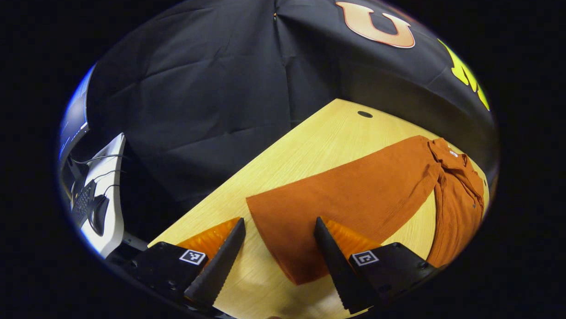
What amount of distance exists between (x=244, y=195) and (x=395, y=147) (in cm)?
32.1

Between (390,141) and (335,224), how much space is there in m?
0.286

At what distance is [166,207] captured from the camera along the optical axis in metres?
0.527

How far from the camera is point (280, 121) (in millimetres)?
608

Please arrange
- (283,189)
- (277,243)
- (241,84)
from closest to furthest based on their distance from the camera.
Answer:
1. (277,243)
2. (283,189)
3. (241,84)

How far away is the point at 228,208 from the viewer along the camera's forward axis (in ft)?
0.526

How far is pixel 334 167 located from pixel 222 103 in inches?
17.55

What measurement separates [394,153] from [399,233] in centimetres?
19.2

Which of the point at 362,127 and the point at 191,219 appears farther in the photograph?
the point at 362,127

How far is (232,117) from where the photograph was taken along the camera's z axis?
19.74 inches

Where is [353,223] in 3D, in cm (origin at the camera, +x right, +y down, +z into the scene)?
(7.9, 8.1, 13.8)

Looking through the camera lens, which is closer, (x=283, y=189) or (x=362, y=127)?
(x=283, y=189)

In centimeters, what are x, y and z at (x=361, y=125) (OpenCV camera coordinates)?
(20.9, -10.5, 34.4)

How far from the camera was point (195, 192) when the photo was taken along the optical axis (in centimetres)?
58.3

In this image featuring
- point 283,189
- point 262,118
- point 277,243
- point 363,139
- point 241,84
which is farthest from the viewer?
point 262,118

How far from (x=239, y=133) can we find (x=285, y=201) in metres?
0.453

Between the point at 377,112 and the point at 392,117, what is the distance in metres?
0.065

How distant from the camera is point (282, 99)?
0.555 meters

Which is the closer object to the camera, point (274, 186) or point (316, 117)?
point (274, 186)

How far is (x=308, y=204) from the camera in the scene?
164mm

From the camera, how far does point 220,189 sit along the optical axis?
18.5 centimetres

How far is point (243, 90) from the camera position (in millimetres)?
464

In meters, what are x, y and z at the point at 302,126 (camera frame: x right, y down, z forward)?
(0.045, -0.086, 0.329)
